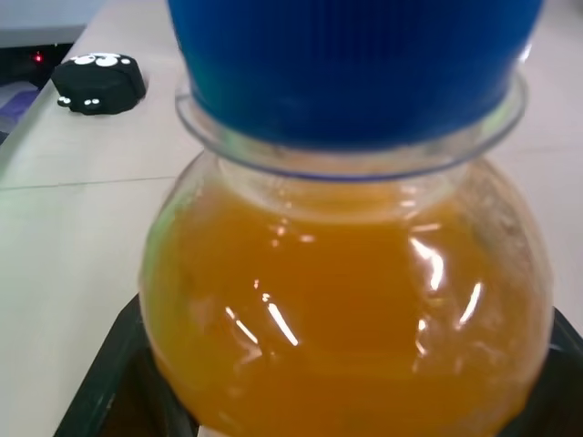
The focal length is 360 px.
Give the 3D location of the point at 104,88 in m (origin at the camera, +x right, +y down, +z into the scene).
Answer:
(-0.150, -0.106, 0.286)

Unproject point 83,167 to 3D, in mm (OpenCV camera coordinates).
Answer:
(-149, -38, 256)

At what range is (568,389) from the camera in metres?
0.064

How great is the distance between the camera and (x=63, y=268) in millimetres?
196

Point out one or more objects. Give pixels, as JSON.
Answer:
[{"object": "bottle", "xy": [346, 300]}]

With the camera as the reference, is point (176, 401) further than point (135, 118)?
No

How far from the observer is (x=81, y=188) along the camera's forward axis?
0.791 ft

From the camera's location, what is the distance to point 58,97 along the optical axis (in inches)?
12.67

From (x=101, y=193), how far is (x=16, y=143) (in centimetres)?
10.6

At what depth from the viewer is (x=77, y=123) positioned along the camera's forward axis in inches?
11.56

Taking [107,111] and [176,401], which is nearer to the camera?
[176,401]

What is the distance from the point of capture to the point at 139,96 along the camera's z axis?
1.034 feet

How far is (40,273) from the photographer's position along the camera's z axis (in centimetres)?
19.5

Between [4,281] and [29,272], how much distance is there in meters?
0.013

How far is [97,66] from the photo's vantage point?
0.301 meters

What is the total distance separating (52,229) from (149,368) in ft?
0.638

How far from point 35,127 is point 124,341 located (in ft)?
1.009
